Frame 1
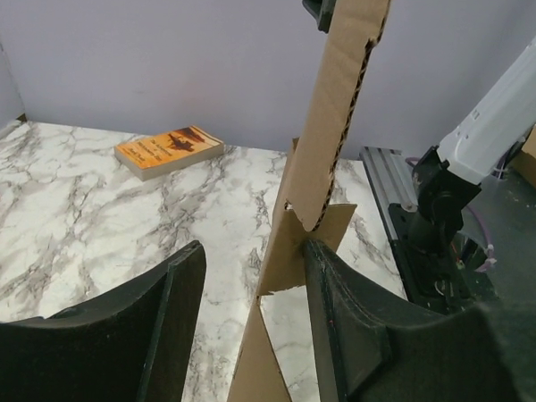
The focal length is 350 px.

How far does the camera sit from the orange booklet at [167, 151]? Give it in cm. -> The depth is 65.1 cm.
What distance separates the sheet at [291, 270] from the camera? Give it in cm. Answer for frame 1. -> Roughly 15.8 cm.
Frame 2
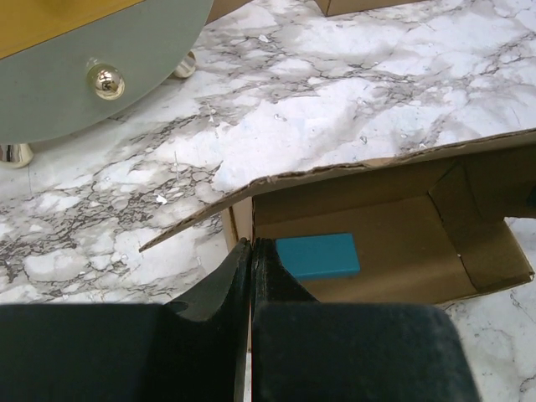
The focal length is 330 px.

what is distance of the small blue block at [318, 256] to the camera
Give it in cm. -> The depth is 23.7 cm.
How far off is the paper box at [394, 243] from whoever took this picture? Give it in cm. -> Its depth is about 25.9 cm.
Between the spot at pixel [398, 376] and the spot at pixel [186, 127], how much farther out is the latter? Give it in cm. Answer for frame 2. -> Looks like 25.4 cm.
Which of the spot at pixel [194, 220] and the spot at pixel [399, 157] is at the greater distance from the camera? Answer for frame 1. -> My answer is the spot at pixel [399, 157].
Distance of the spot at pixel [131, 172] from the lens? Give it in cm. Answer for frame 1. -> It's roughly 61.7 cm from the lens.
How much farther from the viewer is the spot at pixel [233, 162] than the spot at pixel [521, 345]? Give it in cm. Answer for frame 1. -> 65.3 cm farther.
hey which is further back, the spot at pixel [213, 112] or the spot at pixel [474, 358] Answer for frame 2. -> The spot at pixel [213, 112], it's more distant.
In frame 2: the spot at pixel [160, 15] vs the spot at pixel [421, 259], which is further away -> The spot at pixel [421, 259] is further.
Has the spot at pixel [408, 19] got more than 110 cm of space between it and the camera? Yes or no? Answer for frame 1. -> No.
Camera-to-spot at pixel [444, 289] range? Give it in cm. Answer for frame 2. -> I'd estimate 25.0 cm.
